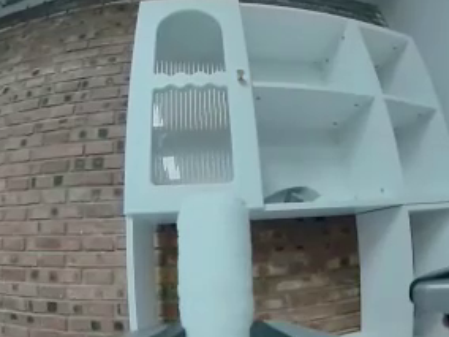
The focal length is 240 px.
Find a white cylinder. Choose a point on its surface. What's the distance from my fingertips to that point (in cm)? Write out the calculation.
Where the fingertips would meet: at (221, 309), depth ≈ 11.0 cm
White cylinder: at (214, 231), depth ≈ 10.0 cm
Ahead = object depth - fingertip depth = 10.0 - 11.0 = -1.0 cm
Right of the fingertips ≈ -0.4 cm
Down from the fingertips ≈ -4.0 cm
Total distance = √(ahead² + right² + down²) = √((-1.0)² + (-0.4)² + (-4.0)²) = 4.1 cm
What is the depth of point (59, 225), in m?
0.79
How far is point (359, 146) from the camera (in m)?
0.67
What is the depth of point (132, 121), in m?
0.52
